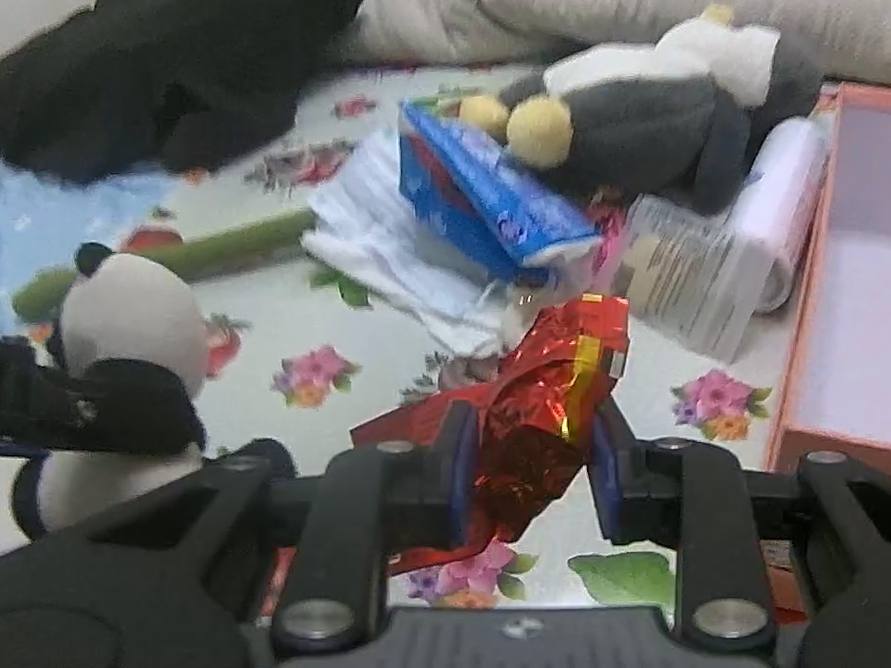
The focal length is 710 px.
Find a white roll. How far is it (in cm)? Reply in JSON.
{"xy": [776, 205], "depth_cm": 46.6}
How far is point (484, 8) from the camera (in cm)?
81.5
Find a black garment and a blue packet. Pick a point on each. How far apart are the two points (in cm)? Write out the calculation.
Black garment: at (195, 72), depth ≈ 68.4 cm
Blue packet: at (459, 180), depth ≈ 46.0 cm
Gap in the image plane ≈ 34.4 cm
Depth gap = 68.4 - 46.0 = 22.4 cm
Distance = √(gap in the image plane² + depth gap²) = √(34.4² + 22.4²) = 41.1 cm
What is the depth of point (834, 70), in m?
0.721
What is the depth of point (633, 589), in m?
0.303
